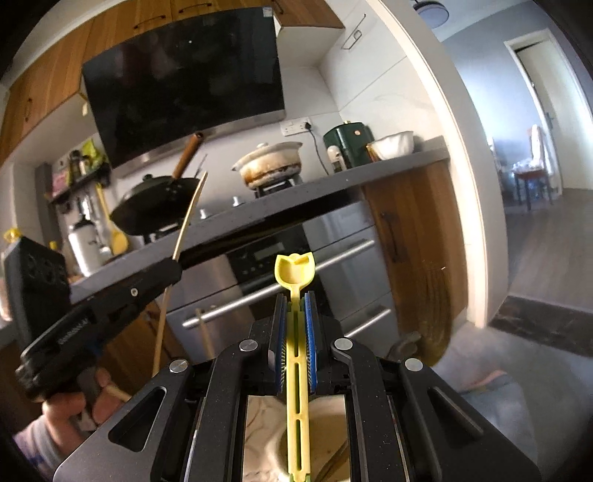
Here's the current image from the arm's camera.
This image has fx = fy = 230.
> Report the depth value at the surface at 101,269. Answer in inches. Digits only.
14.6
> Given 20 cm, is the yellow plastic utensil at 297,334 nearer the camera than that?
Yes.
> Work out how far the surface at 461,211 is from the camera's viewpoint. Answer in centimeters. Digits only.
71.5
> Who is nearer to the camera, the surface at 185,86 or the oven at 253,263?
oven at 253,263
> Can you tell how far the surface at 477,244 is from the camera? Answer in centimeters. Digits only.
68.6
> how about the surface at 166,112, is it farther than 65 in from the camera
No.
